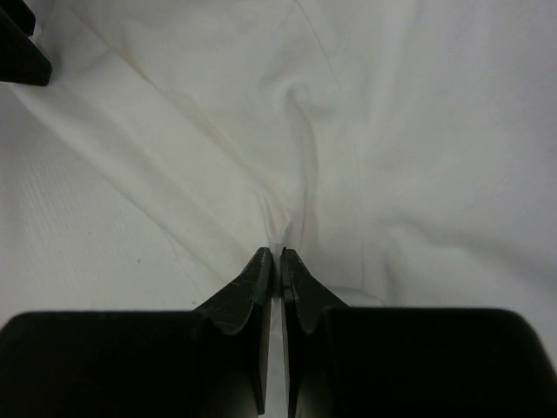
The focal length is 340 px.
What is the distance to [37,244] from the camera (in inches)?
8.18

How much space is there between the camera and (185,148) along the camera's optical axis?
0.175 meters

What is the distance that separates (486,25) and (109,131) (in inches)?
7.23

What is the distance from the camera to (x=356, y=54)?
0.149 m

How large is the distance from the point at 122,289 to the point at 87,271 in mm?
25

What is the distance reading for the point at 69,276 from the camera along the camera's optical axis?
0.667 ft

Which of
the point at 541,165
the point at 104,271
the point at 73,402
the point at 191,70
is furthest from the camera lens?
the point at 104,271

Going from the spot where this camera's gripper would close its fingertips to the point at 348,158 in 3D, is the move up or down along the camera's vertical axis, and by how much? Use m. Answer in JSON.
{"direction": "up", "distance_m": 0.043}

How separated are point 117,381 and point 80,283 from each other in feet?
0.661

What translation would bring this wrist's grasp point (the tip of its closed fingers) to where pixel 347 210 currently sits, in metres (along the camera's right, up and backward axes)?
(0.033, 0.020, -0.006)

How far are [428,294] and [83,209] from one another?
18.8 cm

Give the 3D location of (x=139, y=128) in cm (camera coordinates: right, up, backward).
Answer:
(-7.1, 4.2, -17.9)

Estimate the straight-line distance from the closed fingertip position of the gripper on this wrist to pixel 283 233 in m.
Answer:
0.016

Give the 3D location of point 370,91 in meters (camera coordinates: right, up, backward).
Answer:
(0.041, 0.051, -0.149)

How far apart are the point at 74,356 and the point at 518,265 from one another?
161 mm

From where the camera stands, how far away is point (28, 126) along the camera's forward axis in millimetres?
203

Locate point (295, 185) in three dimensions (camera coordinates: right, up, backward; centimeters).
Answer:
(0.9, 1.1, -16.0)

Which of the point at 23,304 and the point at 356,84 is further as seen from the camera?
the point at 23,304

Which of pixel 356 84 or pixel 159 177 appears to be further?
pixel 159 177

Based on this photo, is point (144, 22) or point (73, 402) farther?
point (144, 22)

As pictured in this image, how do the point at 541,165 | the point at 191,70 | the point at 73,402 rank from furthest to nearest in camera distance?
the point at 191,70, the point at 541,165, the point at 73,402

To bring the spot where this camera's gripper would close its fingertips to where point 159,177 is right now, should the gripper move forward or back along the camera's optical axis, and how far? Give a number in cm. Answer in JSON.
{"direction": "forward", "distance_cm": 3.0}

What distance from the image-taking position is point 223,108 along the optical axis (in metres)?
0.166

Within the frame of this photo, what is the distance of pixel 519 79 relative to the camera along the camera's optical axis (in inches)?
5.35

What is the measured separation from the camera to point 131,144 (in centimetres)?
18.1

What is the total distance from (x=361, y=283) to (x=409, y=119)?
7.5 cm

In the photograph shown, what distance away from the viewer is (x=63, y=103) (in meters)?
0.188
